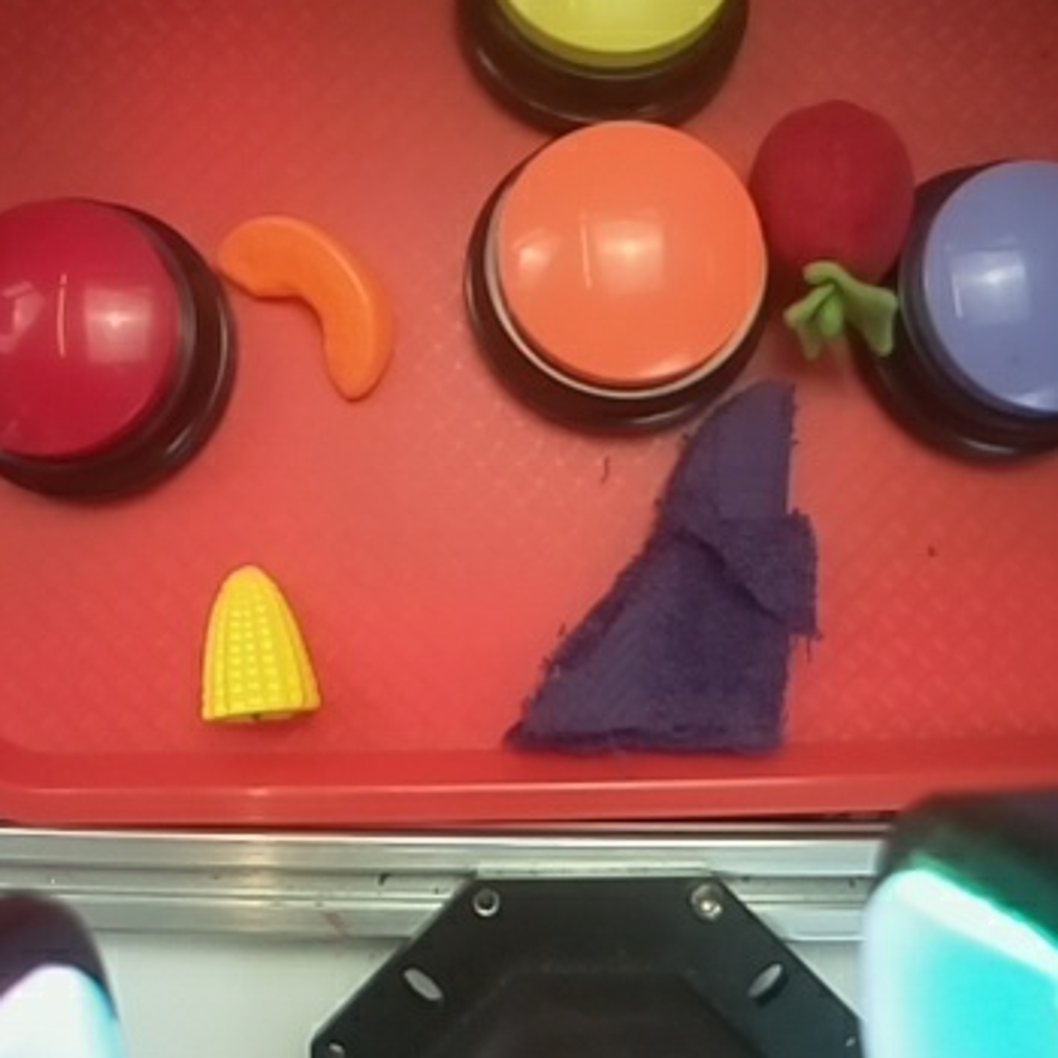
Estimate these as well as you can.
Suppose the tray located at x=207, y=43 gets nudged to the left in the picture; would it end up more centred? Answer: no
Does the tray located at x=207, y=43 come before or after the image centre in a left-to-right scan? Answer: before
